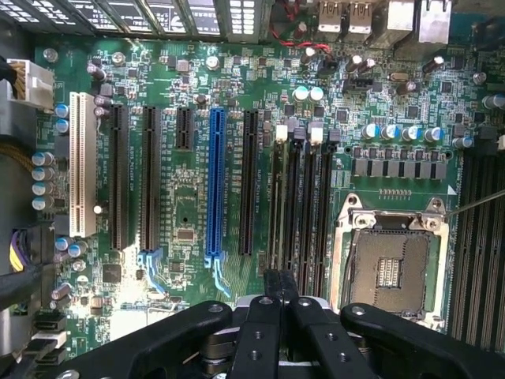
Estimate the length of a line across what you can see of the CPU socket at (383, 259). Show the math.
True span ≈ 7.7 cm
Edges: (332, 257), (445, 263)
Span in pixels = √((445 - 332)² + (263 - 257)²) = 113 px
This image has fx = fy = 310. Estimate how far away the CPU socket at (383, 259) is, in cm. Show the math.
Depth = focal length × true span / span in pixels = 310 × 7.7 / 113 = 21.1 cm
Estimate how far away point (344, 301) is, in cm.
20.4
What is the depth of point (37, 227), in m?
0.180
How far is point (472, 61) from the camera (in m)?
0.196
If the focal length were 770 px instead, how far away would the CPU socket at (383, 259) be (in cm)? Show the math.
Depth = focal length × true span / span in pixels = 770 × 7.7 / 113 = 52.5 cm
